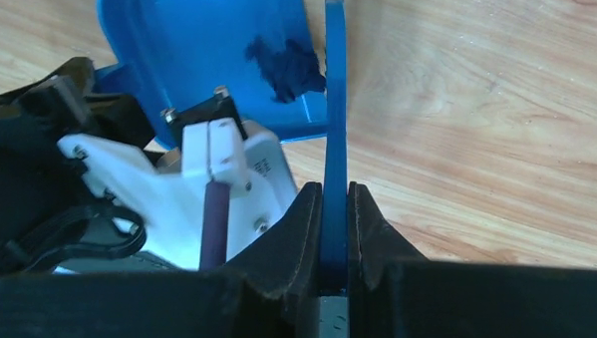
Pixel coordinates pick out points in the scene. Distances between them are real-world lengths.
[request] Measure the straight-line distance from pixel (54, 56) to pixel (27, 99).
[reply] Just about 0.176 metres.
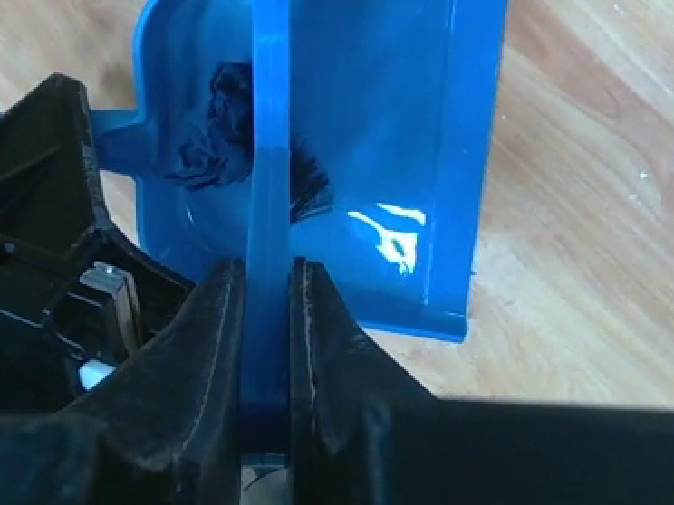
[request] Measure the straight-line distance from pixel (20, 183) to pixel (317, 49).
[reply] Just about 0.099 metres.
